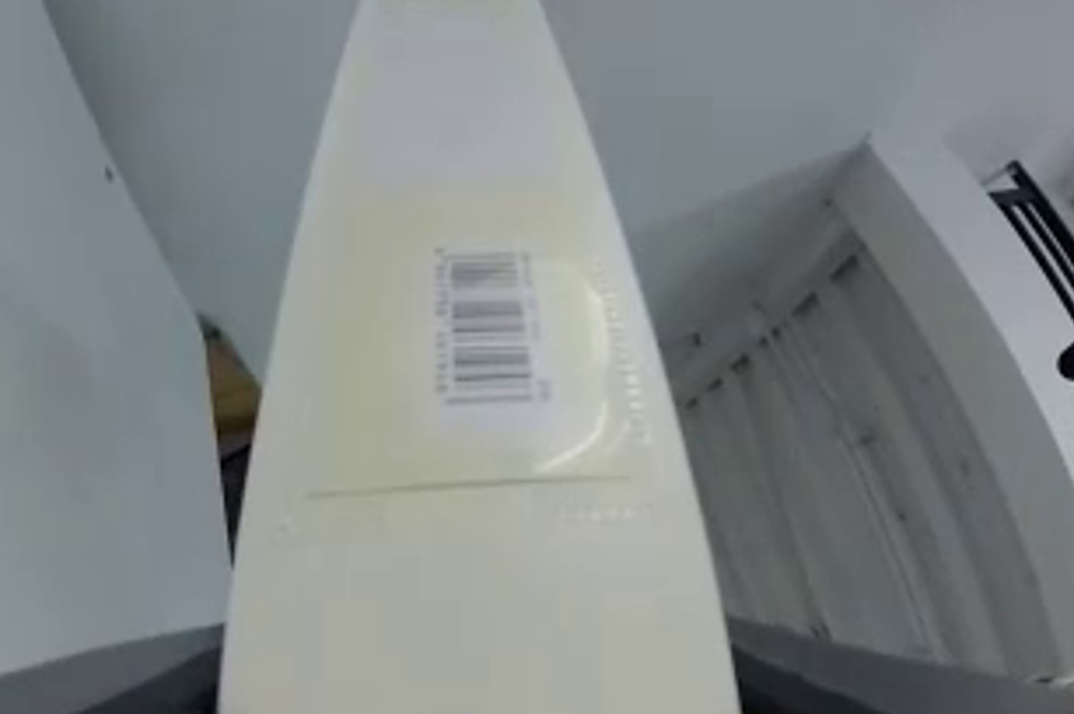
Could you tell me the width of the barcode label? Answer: 0.020 m
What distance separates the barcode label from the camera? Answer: 0.110 m
